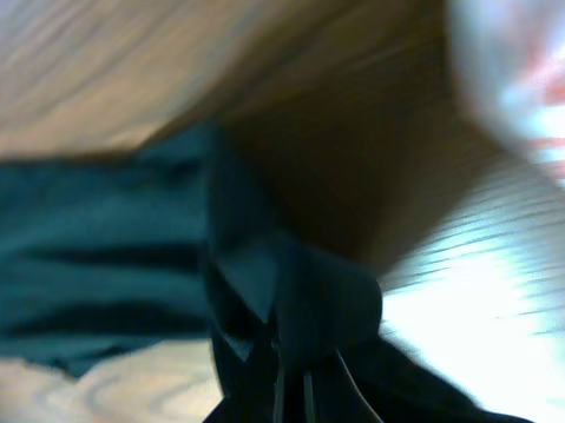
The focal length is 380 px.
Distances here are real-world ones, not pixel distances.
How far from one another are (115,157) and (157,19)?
8.9 centimetres

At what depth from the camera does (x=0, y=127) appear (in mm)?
258

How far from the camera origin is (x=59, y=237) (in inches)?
11.28

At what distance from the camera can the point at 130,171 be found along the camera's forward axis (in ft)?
0.764

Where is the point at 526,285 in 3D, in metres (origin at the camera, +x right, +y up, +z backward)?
(0.119, -0.036, -0.180)

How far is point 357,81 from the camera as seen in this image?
0.536ft

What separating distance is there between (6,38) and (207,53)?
5.05 inches

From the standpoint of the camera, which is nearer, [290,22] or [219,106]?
[290,22]

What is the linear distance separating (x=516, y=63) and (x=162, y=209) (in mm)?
192

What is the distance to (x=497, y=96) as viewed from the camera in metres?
0.134

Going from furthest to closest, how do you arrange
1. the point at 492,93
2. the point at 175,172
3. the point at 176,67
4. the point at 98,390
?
the point at 98,390, the point at 175,172, the point at 176,67, the point at 492,93

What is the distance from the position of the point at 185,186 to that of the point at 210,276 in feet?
0.199

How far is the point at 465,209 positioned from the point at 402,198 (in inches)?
1.12

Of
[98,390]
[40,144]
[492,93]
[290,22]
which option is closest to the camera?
[492,93]

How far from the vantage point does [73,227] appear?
0.275 meters

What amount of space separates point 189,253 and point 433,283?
0.145 metres

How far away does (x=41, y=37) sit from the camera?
0.692ft

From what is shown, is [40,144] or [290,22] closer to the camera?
[290,22]

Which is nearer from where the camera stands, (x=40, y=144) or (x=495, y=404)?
(x=495, y=404)

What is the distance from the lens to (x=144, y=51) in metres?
0.193

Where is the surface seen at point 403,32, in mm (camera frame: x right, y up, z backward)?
(48, 71, -148)

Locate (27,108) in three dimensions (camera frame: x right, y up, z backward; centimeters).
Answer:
(-15.8, 6.4, -24.1)

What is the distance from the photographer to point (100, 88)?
0.214m
